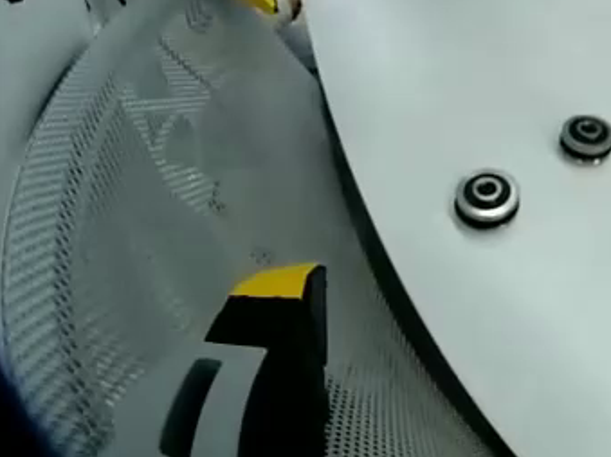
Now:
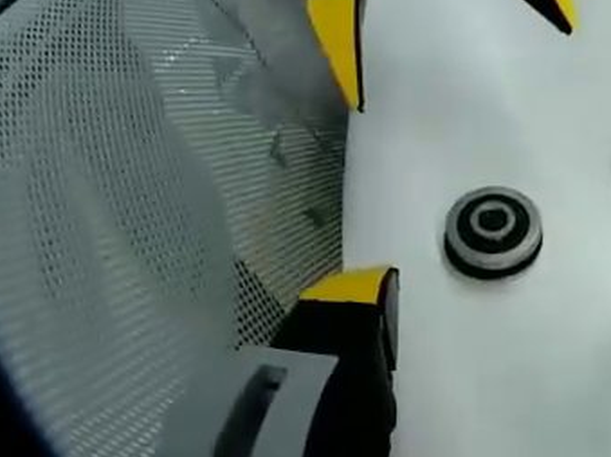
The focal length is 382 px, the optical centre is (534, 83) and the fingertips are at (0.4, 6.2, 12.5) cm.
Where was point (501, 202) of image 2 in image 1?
[490, 177]
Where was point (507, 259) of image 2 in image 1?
[501, 212]
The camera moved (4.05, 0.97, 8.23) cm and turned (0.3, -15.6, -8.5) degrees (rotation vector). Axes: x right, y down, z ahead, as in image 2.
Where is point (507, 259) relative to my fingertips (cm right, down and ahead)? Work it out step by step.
In image 1: (501, 212)
Lens distortion: large, but it has little effect on this depth
Corrected for the turn = (501, 212) rotated by (-0.3, 15.6, 8.5) degrees = (586, 217)
Disparity in x = 586 - 507 = 79 px
Pixels from centre = 586 - 534 = 52 px
Depth = (focal length * move right - pixels from centre * move ahead) / disparity = (382 * 4.05 - 52 * 8.23) / 79 = (1547.1 - 427.96) / 79 = 1119.14 / 79 = 14.2 cm
Right of the camera ~ -1.1 cm
Down from the camera ~ 7.1 cm
From the fingertips = (right, down, depth) - fingertips = (-1.1, 7.1, 14.2) - (0.4, 6.2, 12.5) = (-1.5, 0.9, 1.7) cm
Between the fingers? no
